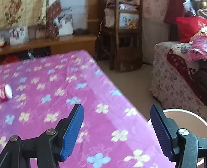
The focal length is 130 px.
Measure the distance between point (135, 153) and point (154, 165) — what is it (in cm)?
4.8

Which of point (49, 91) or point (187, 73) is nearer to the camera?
point (49, 91)

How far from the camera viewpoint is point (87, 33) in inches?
63.38

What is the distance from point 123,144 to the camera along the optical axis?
0.888 feet

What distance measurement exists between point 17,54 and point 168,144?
5.433 feet

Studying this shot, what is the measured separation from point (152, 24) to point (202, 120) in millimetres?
1457

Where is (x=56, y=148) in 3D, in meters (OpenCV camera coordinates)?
(-0.029, 0.039, 0.070)

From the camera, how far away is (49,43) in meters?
1.332

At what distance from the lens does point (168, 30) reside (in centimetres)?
145.9

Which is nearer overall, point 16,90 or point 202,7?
point 16,90

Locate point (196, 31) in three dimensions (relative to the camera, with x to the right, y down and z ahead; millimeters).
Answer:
(718, -402, 782)

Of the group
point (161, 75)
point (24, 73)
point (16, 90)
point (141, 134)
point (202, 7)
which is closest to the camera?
point (141, 134)

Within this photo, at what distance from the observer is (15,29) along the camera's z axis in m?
1.232

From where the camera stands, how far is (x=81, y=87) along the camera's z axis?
47.2 centimetres

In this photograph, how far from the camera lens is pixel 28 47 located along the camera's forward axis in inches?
49.08

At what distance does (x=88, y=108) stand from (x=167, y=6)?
1647mm

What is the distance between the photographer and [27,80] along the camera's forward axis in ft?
1.672
